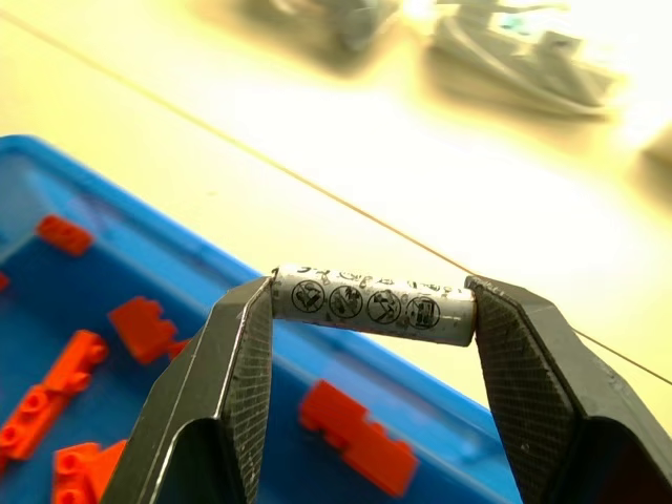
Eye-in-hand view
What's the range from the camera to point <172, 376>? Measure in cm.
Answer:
6.6 centimeters
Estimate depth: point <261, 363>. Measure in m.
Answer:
0.082 meters
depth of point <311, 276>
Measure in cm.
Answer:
9.9 centimeters
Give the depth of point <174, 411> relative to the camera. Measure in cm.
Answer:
6.0 centimeters
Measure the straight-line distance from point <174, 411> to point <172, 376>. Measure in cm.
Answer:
0.7 centimeters
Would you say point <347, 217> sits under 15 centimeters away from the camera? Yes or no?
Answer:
no
